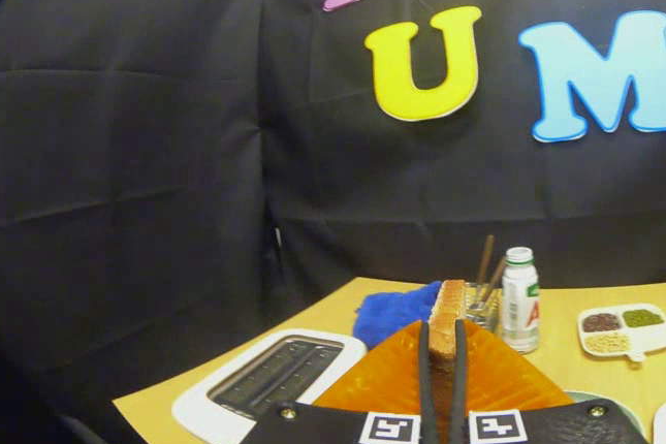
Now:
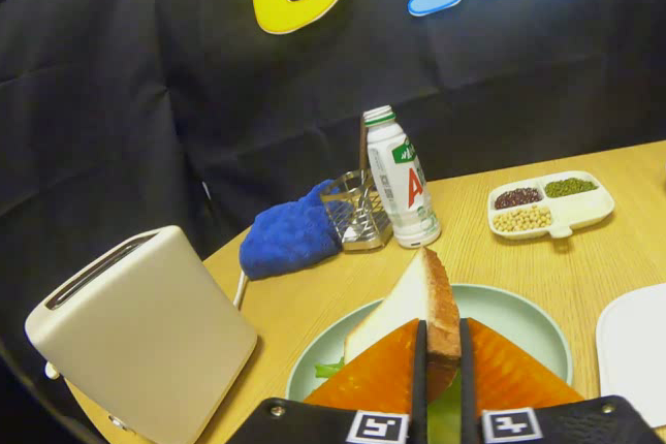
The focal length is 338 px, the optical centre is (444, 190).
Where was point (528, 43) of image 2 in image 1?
[632, 182]
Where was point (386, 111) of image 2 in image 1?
[527, 255]
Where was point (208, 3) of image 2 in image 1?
[320, 55]
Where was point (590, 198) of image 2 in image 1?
[658, 331]
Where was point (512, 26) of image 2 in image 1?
[622, 169]
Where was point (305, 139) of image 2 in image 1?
[405, 226]
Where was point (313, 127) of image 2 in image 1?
[417, 217]
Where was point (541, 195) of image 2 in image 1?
[621, 323]
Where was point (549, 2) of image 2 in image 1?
[658, 148]
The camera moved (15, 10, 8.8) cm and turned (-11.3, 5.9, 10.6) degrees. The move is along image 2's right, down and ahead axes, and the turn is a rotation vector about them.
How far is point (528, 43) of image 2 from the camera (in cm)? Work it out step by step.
In image 1: (632, 182)
Lens distortion: too large to triangulate
Estimated depth ≈ 55.5 cm
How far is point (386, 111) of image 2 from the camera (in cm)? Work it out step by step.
In image 1: (527, 255)
Lens distortion: too large to triangulate
Estimated depth ≈ 40.3 cm
